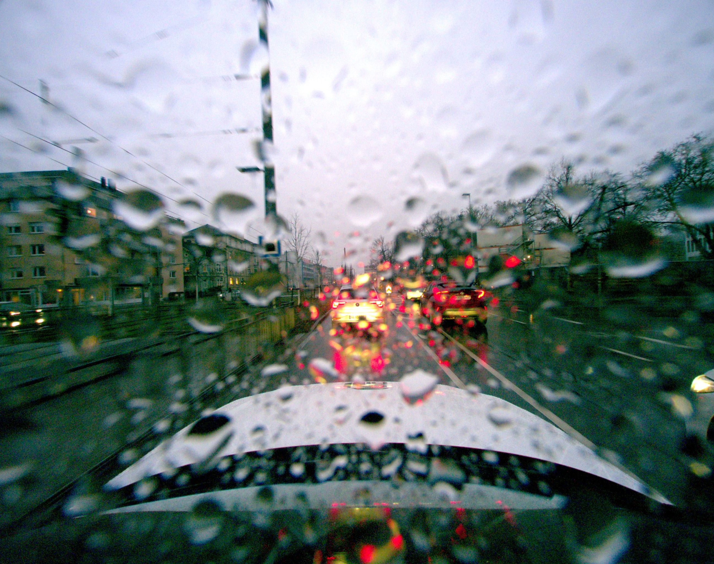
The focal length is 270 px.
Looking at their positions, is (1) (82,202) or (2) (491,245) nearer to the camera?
(1) (82,202)

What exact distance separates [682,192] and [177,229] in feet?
256

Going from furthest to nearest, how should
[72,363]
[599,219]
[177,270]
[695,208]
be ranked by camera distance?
[177,270], [695,208], [599,219], [72,363]

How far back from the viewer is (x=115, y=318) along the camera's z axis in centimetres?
1691

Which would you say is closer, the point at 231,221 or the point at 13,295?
the point at 231,221

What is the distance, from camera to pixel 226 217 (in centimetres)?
677

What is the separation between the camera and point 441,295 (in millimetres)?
8393

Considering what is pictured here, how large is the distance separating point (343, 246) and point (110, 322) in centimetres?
1487

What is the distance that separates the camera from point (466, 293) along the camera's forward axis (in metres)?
7.93

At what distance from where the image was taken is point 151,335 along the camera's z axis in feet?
28.4

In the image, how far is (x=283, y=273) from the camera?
723cm

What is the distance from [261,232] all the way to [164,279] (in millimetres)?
52555

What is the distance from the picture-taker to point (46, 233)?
110 ft

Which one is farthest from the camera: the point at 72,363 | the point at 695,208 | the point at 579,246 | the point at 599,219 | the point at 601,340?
the point at 695,208

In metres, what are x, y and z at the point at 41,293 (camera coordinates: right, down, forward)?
(-38.18, 1.52, 31.80)

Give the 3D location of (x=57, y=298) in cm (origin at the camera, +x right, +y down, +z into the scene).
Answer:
(-3952, 228, 3468)

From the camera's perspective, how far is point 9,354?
277 inches

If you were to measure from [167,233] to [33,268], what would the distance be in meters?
19.8

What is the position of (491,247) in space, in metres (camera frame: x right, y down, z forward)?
(19.36, -4.78, 39.90)

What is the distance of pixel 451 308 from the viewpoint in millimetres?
8128

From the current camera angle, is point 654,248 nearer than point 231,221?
No

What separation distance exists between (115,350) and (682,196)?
5437 centimetres

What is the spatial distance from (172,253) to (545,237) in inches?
2689
